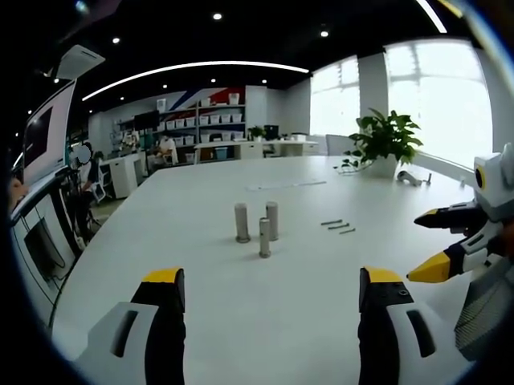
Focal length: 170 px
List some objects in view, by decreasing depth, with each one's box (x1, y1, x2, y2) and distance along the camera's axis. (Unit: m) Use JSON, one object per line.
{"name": "white storage bin", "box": [221, 114, 230, 124], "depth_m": 4.764}
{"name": "white storage bin", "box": [229, 93, 239, 105], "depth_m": 4.735}
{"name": "white storage bin", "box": [210, 115, 220, 124], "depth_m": 4.645}
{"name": "white storage bin", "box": [185, 136, 194, 145], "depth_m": 4.600}
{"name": "green potted plant", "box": [248, 126, 266, 141], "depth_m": 3.355}
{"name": "gray office chair", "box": [326, 135, 355, 156], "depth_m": 1.623}
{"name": "green potted plant", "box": [342, 108, 422, 178], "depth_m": 0.661}
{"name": "metal cylinder", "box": [235, 203, 251, 243], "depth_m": 0.276}
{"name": "metal cylinder", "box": [266, 201, 279, 241], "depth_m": 0.267}
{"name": "metal cylinder", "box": [259, 218, 271, 258], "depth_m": 0.228}

